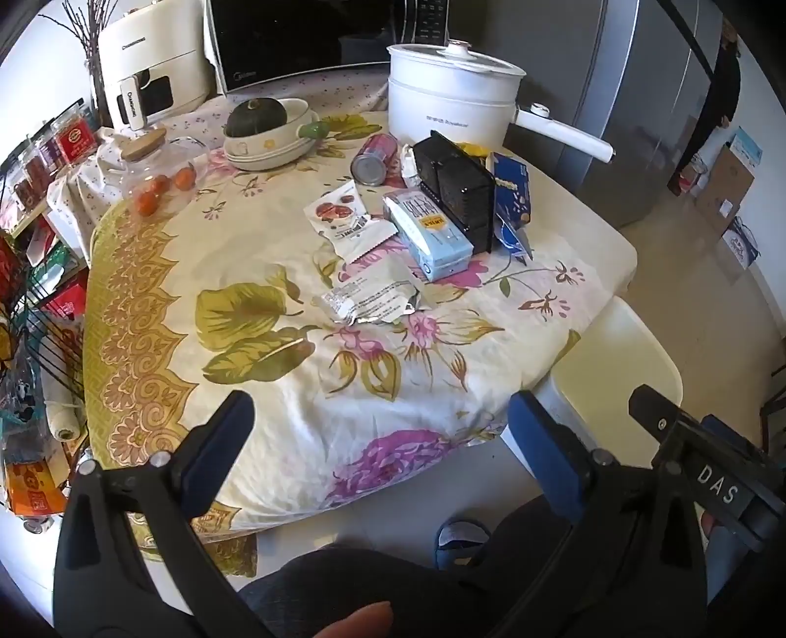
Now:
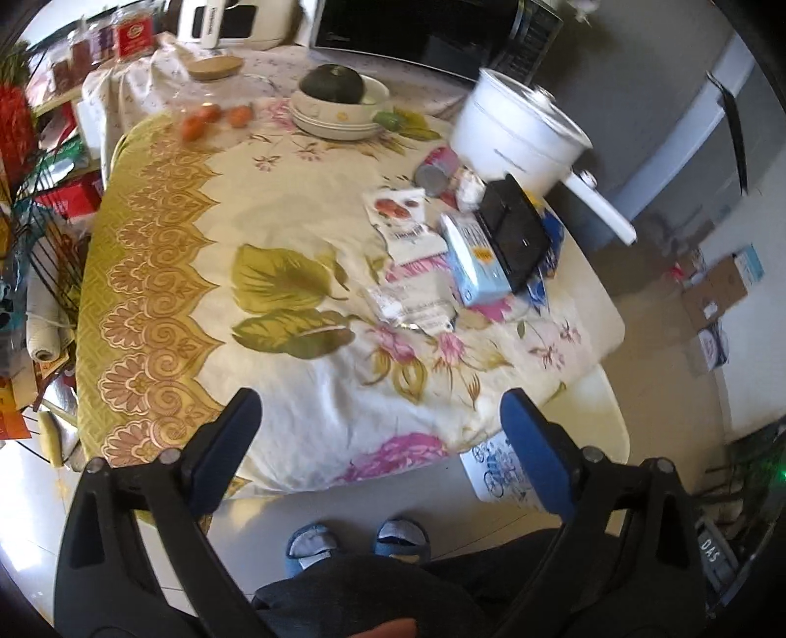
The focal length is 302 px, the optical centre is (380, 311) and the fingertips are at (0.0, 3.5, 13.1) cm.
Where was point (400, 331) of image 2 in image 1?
[361, 328]
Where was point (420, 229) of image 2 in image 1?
[364, 220]
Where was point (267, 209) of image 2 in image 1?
[220, 253]
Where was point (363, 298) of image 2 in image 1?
[317, 306]
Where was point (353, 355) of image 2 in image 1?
[317, 365]
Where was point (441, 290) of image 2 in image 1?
[396, 272]
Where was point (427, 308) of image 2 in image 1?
[381, 296]
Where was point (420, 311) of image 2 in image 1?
[373, 300]
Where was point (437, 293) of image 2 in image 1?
[390, 277]
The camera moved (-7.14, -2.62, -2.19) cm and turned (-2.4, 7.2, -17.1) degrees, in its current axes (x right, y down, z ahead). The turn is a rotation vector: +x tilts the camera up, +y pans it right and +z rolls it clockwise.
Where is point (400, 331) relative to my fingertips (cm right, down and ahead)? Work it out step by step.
In image 1: (361, 328)
Lens distortion: small
Without the rotation = (361, 328) rotated by (2.4, -7.2, 17.1) degrees = (321, 304)
Parallax in x = 321 - 400 = -79 px
Pixels from centre = 321 - 380 = -59 px
Depth = (focal length × move right - pixels from centre × move ahead) / parallax = (302 × (-7.14) - (-59) × (-2.19)) / (-79) = (-2156.28 - 129.21) / (-79) = -2285.49 / (-79) = 28.9 cm
Right of the camera = (x - centre x) × depth / focal length = (400 - 380) × 28.9 / 302 = 1.9 cm
Down from the camera = (y - centre y) × depth / focal length = (331 - 311) × 28.9 / 302 = 1.9 cm
From the fingertips = (right, down, depth) - fingertips = (1.9, 1.9, 28.9) - (0.0, 3.5, 13.1) = (1.9, -1.6, 15.8) cm
Would closing now pinch that exact spot? no
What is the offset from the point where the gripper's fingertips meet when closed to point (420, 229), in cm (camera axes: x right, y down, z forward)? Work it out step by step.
In image 1: (364, 220)
Lens distortion: small
Without the rotation = (364, 220) rotated by (2.4, -7.2, 17.1) degrees = (356, 199)
Parallax in x = 356 - 420 = -64 px
Pixels from centre = 356 - 380 = -24 px
Depth = (focal length × move right - pixels from centre × move ahead) / parallax = (302 × (-7.14) - (-24) × (-2.19)) / (-64) = (-2156.28 - 52.56) / (-64) = -2208.84 / (-64) = 34.5 cm
Right of the camera ≈ 4.7 cm
Down from the camera ≈ -9.7 cm
From the fingertips = (right, down, depth) - fingertips = (4.7, -9.7, 34.5) - (0.0, 3.5, 13.1) = (4.7, -13.2, 21.4) cm
Would closing now pinch that exact spot? no
